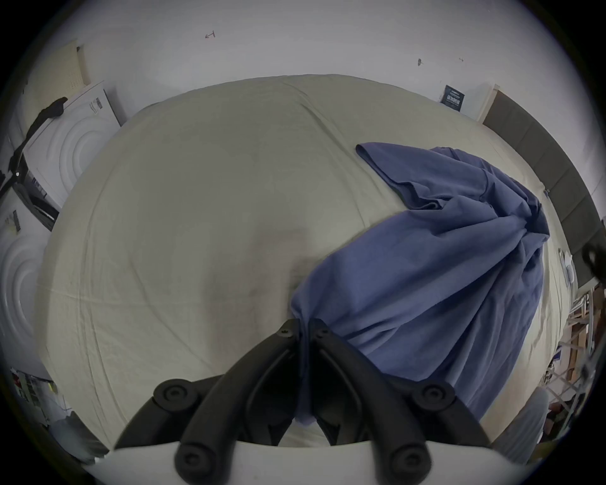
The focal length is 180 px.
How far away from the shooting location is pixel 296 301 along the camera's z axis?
0.124m

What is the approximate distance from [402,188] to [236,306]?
0.690ft

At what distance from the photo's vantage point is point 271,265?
143 mm

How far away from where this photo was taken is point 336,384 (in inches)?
2.42

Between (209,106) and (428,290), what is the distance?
55.3 cm

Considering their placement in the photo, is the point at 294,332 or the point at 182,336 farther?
the point at 182,336

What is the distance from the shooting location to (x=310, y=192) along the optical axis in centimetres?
17.8

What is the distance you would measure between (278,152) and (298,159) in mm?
32

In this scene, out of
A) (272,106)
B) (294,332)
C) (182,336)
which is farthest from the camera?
(272,106)

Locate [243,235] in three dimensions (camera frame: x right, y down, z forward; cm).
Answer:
(-5.3, -0.7, 15.5)

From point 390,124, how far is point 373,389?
1.285ft

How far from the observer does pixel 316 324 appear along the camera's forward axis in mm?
98

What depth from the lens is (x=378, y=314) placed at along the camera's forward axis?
124 mm

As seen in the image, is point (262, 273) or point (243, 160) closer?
point (262, 273)

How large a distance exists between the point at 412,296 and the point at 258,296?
0.125m

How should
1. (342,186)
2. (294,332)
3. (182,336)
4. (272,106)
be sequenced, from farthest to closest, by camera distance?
(272,106) > (342,186) > (182,336) > (294,332)

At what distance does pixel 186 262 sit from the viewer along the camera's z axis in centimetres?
14.2

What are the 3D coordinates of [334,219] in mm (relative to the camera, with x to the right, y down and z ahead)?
(29, -22, 164)

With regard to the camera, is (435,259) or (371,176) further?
(371,176)

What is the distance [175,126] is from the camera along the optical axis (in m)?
0.280

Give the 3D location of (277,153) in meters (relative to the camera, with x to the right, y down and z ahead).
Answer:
(-0.032, -0.114, 0.209)

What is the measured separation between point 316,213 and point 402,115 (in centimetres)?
39.0

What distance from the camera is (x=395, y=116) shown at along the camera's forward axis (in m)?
0.302
